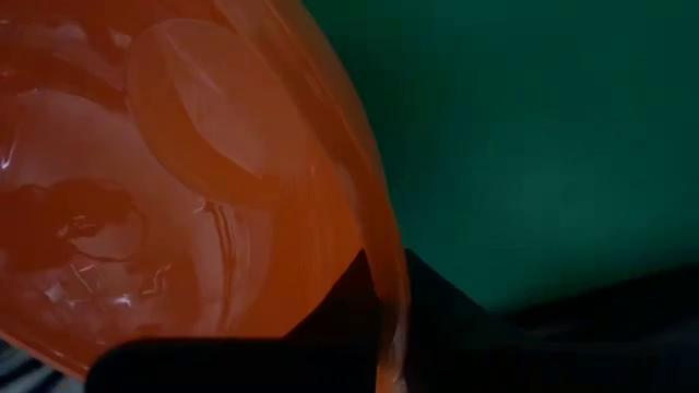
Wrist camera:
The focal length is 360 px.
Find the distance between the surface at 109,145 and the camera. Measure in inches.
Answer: 6.4
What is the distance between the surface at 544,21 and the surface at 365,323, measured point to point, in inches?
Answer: 5.9
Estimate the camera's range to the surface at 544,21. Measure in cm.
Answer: 14.8
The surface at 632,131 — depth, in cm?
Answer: 15.1
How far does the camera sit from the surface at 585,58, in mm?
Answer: 147
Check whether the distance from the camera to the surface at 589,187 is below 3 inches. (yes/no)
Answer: No
